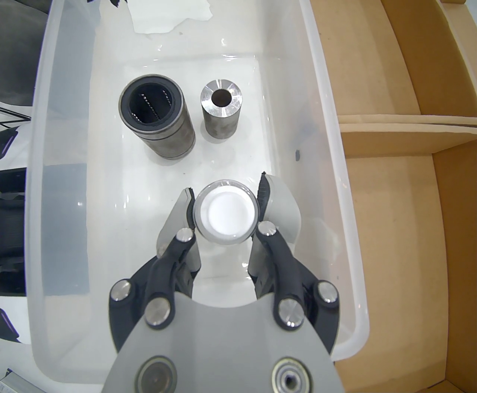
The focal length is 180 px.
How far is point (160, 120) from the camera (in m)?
0.136
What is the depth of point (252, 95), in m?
0.217
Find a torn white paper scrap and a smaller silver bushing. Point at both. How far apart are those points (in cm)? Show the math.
Torn white paper scrap: pixel (169, 14), depth ≈ 16.4 cm
Smaller silver bushing: pixel (220, 109), depth ≈ 15.9 cm
Gap across the image ≈ 11.3 cm
Depth gap = 16.4 − 15.9 = 0.5 cm
Total distance = √(gap across the image² + depth gap²) = √(11.3² + 0.5²) = 11.3 cm
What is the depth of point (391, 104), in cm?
22.2
